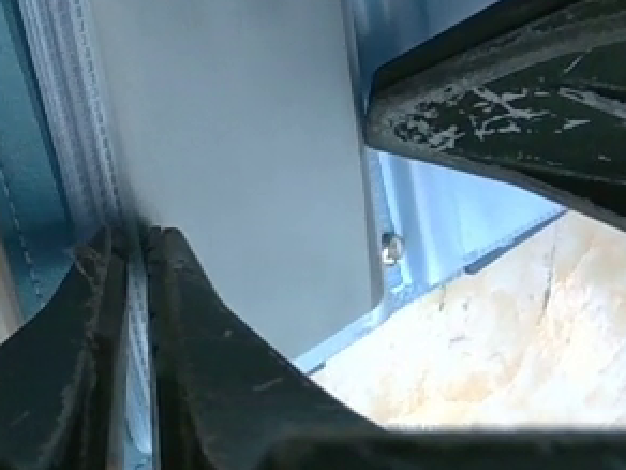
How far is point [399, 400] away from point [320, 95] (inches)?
3.2 in
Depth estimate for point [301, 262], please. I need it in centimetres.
18.1 cm
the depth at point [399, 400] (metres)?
0.223 m
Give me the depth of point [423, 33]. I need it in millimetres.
195 mm
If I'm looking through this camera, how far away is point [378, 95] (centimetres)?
17.6 cm
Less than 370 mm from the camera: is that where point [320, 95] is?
Yep
